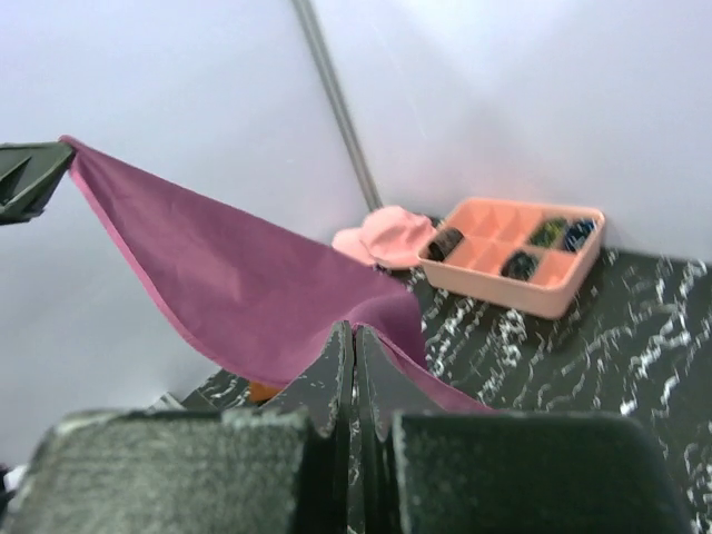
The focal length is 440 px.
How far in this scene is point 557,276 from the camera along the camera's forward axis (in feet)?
2.602

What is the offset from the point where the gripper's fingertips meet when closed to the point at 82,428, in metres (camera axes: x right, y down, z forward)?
(-0.020, -0.007, -0.116)

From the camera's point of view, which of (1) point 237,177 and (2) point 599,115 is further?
(1) point 237,177

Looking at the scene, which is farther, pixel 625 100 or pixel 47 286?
pixel 47 286

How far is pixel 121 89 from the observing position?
0.773 metres

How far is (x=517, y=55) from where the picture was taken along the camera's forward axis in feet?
2.422

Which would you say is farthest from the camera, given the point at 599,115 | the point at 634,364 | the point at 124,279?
the point at 124,279

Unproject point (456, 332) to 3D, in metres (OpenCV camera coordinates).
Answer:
(0.183, 0.114, 0.828)

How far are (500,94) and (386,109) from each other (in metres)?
0.292

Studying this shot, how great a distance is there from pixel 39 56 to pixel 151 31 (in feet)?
0.613

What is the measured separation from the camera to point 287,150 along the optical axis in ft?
3.373

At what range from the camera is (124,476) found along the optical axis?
31mm

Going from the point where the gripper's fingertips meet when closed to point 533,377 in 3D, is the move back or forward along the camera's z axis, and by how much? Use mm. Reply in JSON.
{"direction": "forward", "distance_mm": 553}

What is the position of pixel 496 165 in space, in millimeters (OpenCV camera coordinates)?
(289, -226, 921)

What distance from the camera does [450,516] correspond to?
3.3cm

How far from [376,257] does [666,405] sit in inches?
24.47

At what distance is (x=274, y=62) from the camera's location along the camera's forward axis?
37.41 inches

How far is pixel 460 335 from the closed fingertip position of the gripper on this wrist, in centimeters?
70.4

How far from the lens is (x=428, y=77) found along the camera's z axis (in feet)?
2.901

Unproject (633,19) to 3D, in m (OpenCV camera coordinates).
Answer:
(0.383, -0.354, 0.604)

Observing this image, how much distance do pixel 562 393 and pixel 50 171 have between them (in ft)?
2.335

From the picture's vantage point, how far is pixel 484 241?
3.026ft

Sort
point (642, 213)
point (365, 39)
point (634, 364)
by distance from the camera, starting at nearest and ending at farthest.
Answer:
point (634, 364), point (642, 213), point (365, 39)

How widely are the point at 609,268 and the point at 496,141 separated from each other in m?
0.330

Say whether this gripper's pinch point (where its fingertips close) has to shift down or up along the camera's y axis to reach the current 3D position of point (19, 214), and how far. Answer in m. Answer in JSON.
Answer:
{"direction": "up", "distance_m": 0.073}

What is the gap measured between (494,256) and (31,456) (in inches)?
35.95
